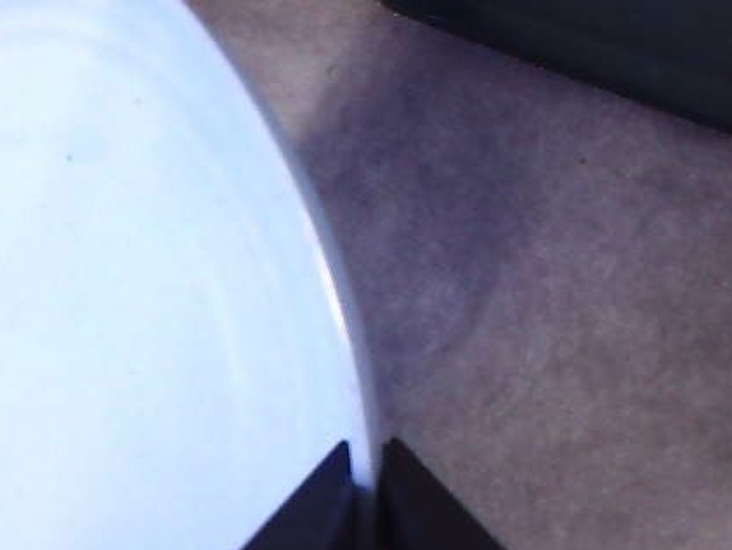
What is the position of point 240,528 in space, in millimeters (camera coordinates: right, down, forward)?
(-23, 47, 145)

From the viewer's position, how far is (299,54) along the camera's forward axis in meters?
0.313

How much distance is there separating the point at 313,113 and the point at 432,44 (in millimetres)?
53

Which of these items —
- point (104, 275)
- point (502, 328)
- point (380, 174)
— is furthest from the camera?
point (380, 174)

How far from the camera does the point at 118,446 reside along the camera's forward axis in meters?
0.165

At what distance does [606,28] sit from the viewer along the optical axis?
0.253 m

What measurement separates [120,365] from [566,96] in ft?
0.561

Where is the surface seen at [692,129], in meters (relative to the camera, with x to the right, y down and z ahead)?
(0.100, -0.045, 0.240)

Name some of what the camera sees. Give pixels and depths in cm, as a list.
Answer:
- plate (59, 313): 17.0 cm

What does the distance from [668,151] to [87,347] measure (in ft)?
0.584

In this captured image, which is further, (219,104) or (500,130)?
(500,130)

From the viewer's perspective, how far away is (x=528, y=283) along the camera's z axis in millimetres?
255

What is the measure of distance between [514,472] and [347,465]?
0.502 feet

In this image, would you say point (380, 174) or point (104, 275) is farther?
point (380, 174)

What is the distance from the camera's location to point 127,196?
0.497 ft

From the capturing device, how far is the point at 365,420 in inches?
3.95

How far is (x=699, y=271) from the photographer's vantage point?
0.232m

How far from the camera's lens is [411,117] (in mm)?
285
